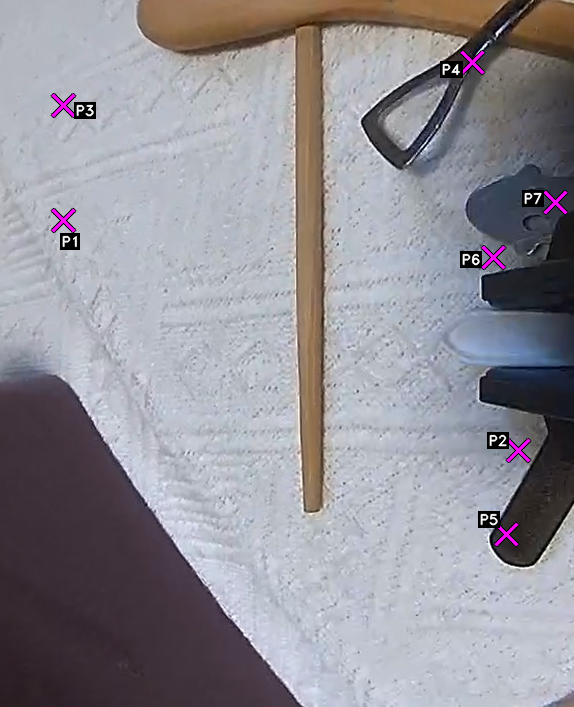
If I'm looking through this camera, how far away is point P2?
0.127 m

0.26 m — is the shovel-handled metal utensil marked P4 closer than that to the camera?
yep

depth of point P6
0.126 m

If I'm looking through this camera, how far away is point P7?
0.116 m

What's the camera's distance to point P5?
0.128 m

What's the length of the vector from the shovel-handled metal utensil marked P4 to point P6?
0.043 m

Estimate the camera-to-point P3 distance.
0.187 m

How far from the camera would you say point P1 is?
0.190 m

